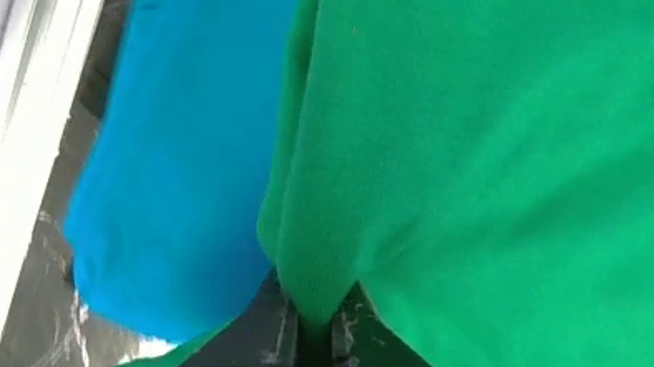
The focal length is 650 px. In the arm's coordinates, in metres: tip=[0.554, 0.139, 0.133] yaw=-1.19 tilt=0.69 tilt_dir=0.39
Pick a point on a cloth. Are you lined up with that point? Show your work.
Cloth: pixel (171, 263)
Where the gripper would land if lowered straight down: (319, 286)
Offset right in the picture ≈ -0.056 m
Offset up in the picture ≈ -0.019 m (measured in the arm's xy plane; from this camera angle, the point appears above the landing spot)
Picture right, in the arm's axes = (cos(yaw), sin(yaw)) = (cos(-1.19), sin(-1.19)) = (0.372, -0.928)
Picture up, in the arm's axes = (-sin(yaw), cos(yaw)) = (0.928, 0.372)
Move = offset right * picture right + offset up * picture up = -0.056 * (0.372, -0.928) + (-0.019) * (0.928, 0.372) = (-0.038, 0.045) m
New position = tip + move = (0.554, 0.139) + (-0.038, 0.045) = (0.516, 0.184) m
Distance to move = sqrt((-0.038)^2 + 0.045^2) = 0.059 m
Lined up (within 0.02 m)? 0.059 >= 0.02, so no
